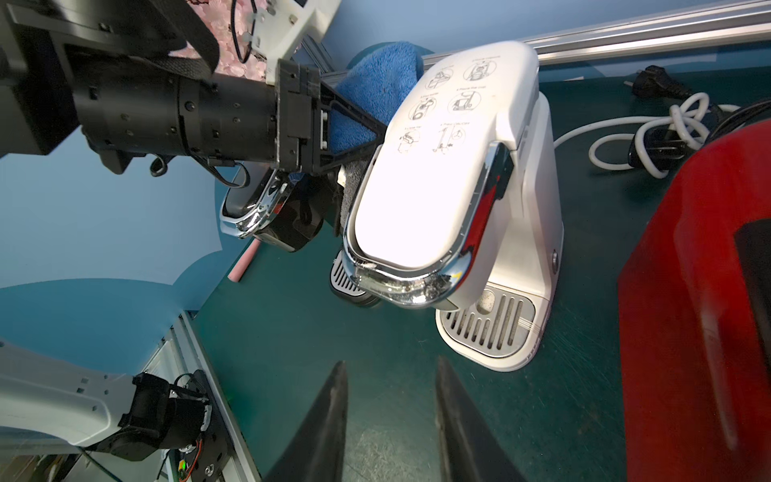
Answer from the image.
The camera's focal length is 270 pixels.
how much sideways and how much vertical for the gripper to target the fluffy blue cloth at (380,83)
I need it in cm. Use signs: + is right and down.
[-0.6, -9.1]

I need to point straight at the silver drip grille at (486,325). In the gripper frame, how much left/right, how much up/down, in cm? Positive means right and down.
[11.5, 14.1]

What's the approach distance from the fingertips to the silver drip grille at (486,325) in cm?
17.2

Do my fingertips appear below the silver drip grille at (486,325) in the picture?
yes

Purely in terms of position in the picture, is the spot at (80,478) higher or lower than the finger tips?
lower

